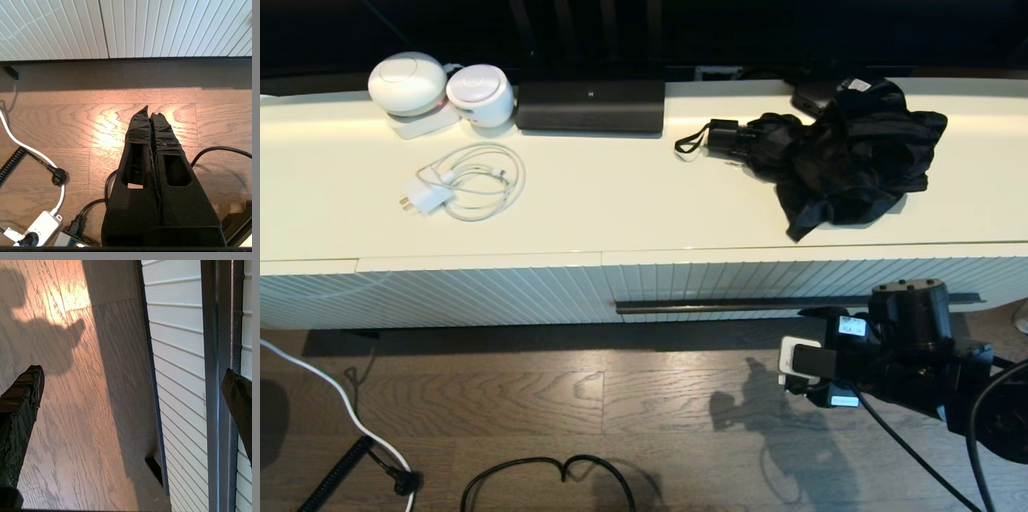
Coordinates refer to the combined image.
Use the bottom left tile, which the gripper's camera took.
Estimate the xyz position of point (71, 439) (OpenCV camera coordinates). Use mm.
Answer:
(-104, 103, 450)

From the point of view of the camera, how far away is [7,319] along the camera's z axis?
348mm

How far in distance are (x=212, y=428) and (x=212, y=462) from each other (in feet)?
0.120

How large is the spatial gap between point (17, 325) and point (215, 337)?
0.990 feet

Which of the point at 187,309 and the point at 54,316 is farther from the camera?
the point at 54,316

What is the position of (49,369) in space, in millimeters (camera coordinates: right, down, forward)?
(-128, -28, 393)

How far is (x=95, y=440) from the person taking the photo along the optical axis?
1.536ft

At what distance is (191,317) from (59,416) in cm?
30.7

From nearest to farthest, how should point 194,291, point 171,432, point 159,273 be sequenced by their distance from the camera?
1. point 194,291
2. point 159,273
3. point 171,432

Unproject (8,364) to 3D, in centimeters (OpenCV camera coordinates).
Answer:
(-18.8, -3.5, 36.9)

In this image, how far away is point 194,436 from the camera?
26.4 centimetres

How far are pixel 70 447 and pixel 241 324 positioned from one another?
1.261 feet

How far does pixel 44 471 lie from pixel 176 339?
366 millimetres

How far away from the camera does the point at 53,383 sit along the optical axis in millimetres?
403

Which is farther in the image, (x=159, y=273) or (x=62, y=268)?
(x=62, y=268)

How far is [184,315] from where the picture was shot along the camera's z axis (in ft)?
0.696

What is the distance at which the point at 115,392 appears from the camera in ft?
1.465

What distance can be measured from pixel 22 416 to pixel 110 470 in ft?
1.449

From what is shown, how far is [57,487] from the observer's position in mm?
476

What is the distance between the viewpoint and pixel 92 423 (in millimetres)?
454

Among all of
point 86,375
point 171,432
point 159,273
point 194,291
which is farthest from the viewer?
point 86,375

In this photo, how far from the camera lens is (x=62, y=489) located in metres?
0.481

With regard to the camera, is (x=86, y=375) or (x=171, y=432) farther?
(x=86, y=375)
